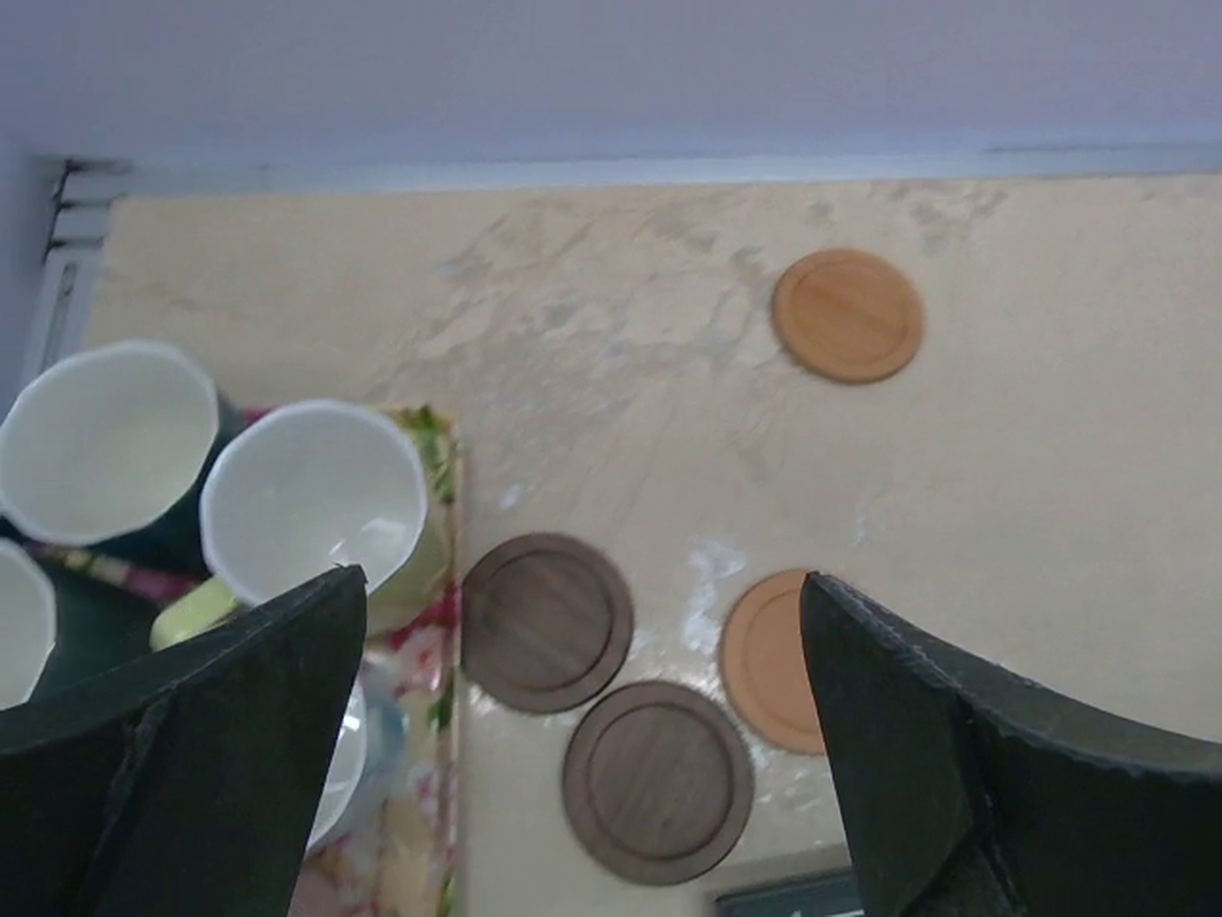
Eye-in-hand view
Prompt: How much jaw opening does the tan coaster near 846,310 require? Tell me briefly.
Response: The tan coaster near 846,310: about 90mm.

Prompt: Please work out how wide the dark coaster near 659,782 is. Tell me briefly.
Response: About 89mm across.

